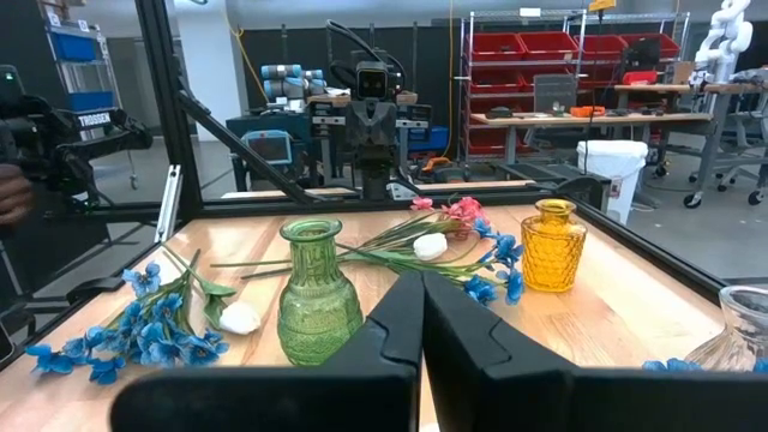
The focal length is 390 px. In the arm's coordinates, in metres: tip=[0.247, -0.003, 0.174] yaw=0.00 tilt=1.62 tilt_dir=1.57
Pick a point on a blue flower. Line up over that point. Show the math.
Blue flower: pixel (145, 281)
Going straight down, the gripper lands: below the image
Error right in the image ≈ -0.233 m
Error up in the image ≈ 0.210 m
Image right, in the arm's axes = (cos(yaw), sin(yaw)) = (cos(0.00), sin(0.00)) = (1.000, 0.000)
Image up, in the arm's axes = (-sin(yaw), cos(yaw)) = (0.000, 1.000)
Move = error right × image right + error up × image up = -0.233 × (1.000, 0.000) + 0.210 × (0.000, 1.000) = (-0.233, 0.210) m
Goal = tip + move = (0.247, -0.003) + (-0.233, 0.210) = (0.014, 0.207) m
Length of the move = √((-0.233)² + 0.210²) = 0.314 m
Lined up before the move (within 0.02 m)? 0.314 ≥ 0.02, so no
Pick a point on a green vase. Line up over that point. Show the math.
Green vase: pixel (321, 316)
Going straight down, the gripper lands: below the image
Error right in the image ≈ -0.071 m
Error up in the image ≈ 0.172 m
Image right, in the arm's axes = (cos(yaw), sin(yaw)) = (cos(0.00), sin(0.00)) = (1.000, 0.000)
Image up, in the arm's axes = (-sin(yaw), cos(yaw)) = (0.000, 1.000)
Move = error right × image right + error up × image up = -0.071 × (1.000, 0.000) + 0.172 × (0.000, 1.000) = (-0.071, 0.172) m
Goal = tip + move = (0.247, -0.003) + (-0.071, 0.172) = (0.176, 0.169) m
Length of the move = √((-0.071)² + 0.172²) = 0.186 m
Lined up before the move (within 0.02 m)? 0.186 ≥ 0.02, so no
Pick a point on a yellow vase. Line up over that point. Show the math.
Yellow vase: pixel (553, 234)
Going straight down, the gripper lands: below the image
Error right in the image ≈ 0.169 m
Error up in the image ≈ 0.309 m
Image right, in the arm's axes = (cos(yaw), sin(yaw)) = (cos(0.00), sin(0.00)) = (1.000, 0.000)
Image up, in the arm's axes = (-sin(yaw), cos(yaw)) = (0.000, 1.000)
Move = error right × image right + error up × image up = 0.169 × (1.000, 0.000) + 0.309 × (0.000, 1.000) = (0.169, 0.309) m
Goal = tip + move = (0.247, -0.003) + (0.169, 0.309) = (0.416, 0.306) m
Length of the move = √(0.169² + 0.309²) = 0.352 m
Lined up before the move (within 0.02 m)? 0.352 ≥ 0.02, so no
